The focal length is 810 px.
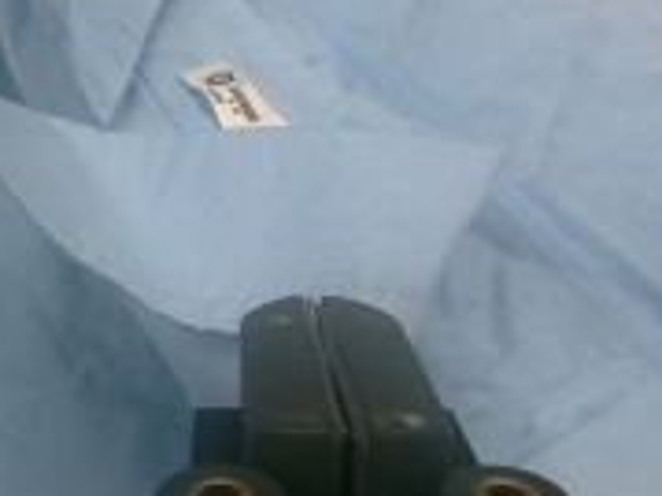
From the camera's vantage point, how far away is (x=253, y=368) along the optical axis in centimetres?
9.0

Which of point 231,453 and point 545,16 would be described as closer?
point 231,453

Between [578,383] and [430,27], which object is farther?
[430,27]

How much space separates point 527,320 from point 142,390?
0.289 ft

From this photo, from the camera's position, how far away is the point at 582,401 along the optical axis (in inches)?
6.88

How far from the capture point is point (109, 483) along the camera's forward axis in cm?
15.8

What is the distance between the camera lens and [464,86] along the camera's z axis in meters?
0.234

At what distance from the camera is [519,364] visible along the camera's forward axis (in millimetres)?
180

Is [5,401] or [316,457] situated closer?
[316,457]

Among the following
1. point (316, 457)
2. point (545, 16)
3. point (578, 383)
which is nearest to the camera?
point (316, 457)

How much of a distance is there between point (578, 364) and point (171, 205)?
95mm

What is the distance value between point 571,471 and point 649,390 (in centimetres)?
2.8

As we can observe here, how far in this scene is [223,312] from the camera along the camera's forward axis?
0.468 ft

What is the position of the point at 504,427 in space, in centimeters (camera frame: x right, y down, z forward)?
(3.6, 3.8, 16.9)

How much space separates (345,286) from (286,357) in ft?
0.167

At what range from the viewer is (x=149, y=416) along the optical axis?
0.550 feet

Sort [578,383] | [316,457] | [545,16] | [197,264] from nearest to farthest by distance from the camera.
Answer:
1. [316,457]
2. [197,264]
3. [578,383]
4. [545,16]

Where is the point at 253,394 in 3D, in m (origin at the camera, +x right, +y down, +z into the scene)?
(-0.008, 0.016, 0.085)

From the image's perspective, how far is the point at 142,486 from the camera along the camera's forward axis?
0.157 meters

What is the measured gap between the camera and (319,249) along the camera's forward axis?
0.150m

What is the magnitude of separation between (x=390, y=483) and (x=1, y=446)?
117 mm

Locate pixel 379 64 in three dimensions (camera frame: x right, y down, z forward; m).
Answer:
(0.013, -0.053, 0.243)

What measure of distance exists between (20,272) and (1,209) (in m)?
0.023
